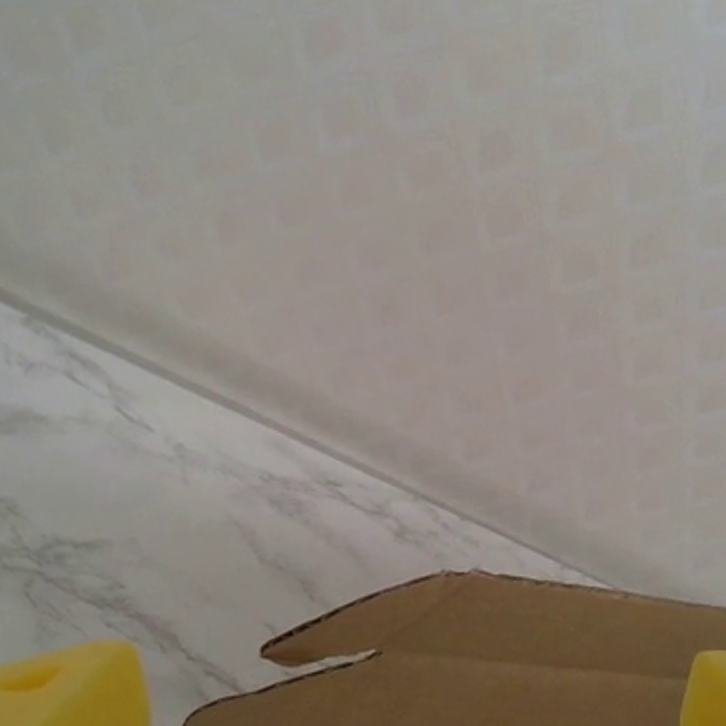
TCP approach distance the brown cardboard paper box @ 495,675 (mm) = 90
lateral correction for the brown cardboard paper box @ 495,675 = right
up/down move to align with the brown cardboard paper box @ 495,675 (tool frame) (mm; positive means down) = 91
